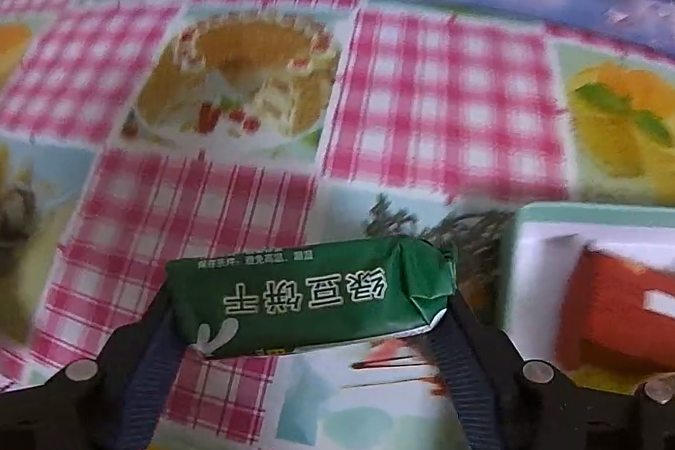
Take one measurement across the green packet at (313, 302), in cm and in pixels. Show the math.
Real span ≈ 2.4 cm
Edge pixels: (307, 246), (318, 346)
Span in the image = √((318 − 307)² + (346 − 246)²) = 101 px
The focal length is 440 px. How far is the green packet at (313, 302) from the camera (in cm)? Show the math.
Depth = focal length × real span / span in the image = 440 × 2.4 / 101 = 10.5 cm
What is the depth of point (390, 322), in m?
0.095
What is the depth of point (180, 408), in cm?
15.9
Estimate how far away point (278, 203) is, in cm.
20.3
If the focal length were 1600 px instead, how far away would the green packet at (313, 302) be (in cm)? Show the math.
Depth = focal length × real span / span in the image = 1600 × 2.4 / 101 = 38.0 cm
